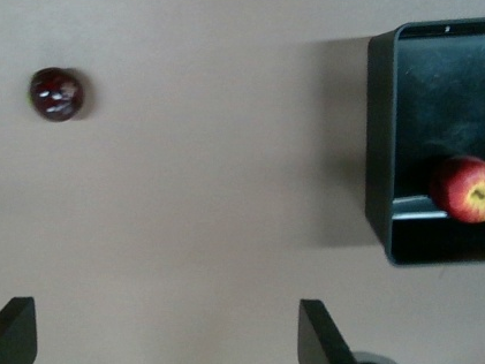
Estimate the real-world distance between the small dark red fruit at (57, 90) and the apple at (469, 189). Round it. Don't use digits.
Eighteen inches
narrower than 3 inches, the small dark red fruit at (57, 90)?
Yes
